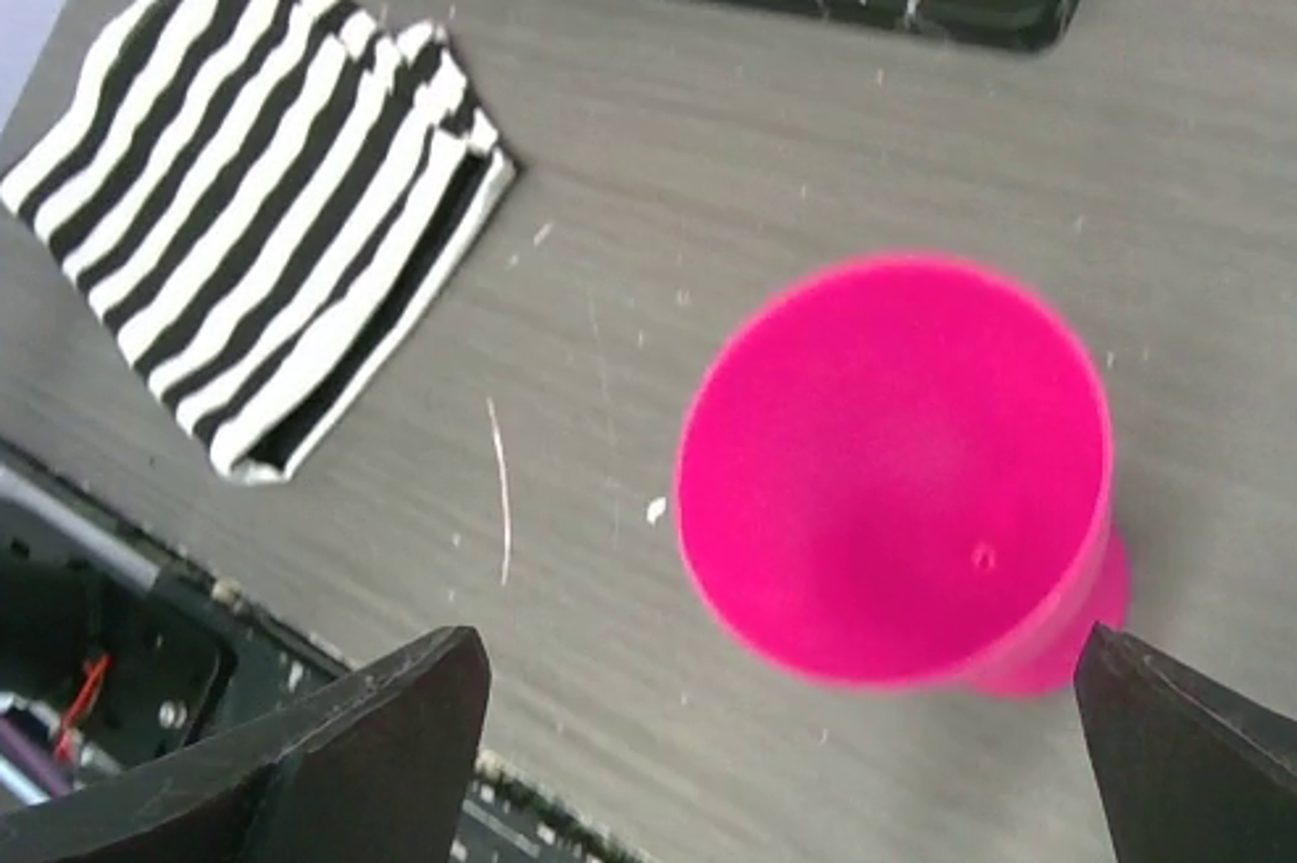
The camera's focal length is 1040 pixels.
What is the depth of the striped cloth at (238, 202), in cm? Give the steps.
Actual size ~ 20.0 cm
Edges: (122, 347), (380, 27)
Size in the image = sqrt((380 - 122)**2 + (347 - 27)**2) = 411 px
Distance from the camera = focal length * actual size / size in the image = 1040 * 20.0 / 411 = 50.6 cm
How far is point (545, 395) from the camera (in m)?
0.422
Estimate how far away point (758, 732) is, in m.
0.362
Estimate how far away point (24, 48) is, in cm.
61.9
